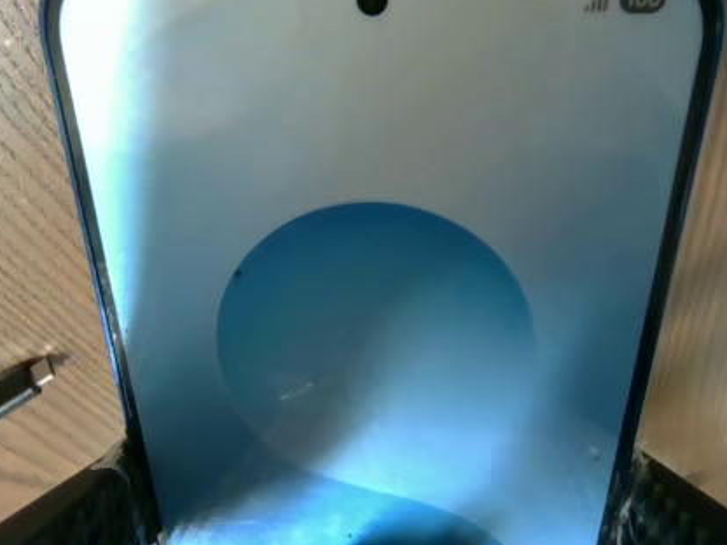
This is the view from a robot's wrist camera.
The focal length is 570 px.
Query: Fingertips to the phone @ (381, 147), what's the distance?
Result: The gap is 6 centimeters.
